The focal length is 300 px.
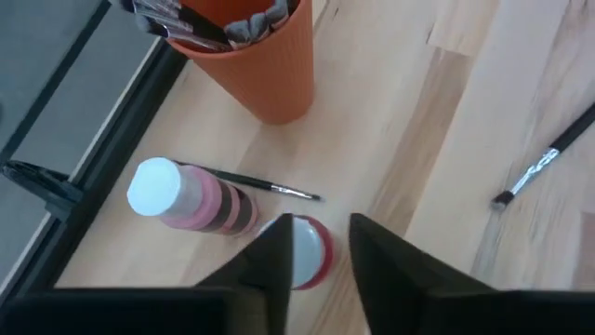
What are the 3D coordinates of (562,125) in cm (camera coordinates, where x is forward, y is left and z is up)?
(20.3, -17.9, 3.1)

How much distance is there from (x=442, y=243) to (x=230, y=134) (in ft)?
0.576

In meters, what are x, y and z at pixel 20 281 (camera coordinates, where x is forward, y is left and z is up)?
(0.227, 0.212, -0.084)

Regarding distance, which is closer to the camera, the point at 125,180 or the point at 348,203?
the point at 348,203

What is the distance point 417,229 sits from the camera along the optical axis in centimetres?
20.2

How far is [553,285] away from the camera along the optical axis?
180 millimetres

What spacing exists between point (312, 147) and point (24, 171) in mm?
220

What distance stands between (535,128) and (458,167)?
5.9cm

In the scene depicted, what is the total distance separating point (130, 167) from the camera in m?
0.253

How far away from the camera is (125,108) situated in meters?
0.258

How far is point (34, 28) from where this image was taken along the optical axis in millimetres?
1599

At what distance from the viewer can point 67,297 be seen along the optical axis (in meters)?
0.034

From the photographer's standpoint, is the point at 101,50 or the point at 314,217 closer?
the point at 314,217

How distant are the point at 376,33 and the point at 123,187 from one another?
246 millimetres

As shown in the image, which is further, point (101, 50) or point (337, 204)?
point (101, 50)

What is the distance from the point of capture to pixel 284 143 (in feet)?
0.770

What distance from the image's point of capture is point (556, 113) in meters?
0.205

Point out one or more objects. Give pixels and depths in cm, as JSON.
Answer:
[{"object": "pink bottle", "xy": [191, 194], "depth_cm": 13.7}, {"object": "red paint bottle", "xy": [310, 253], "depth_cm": 10.9}]
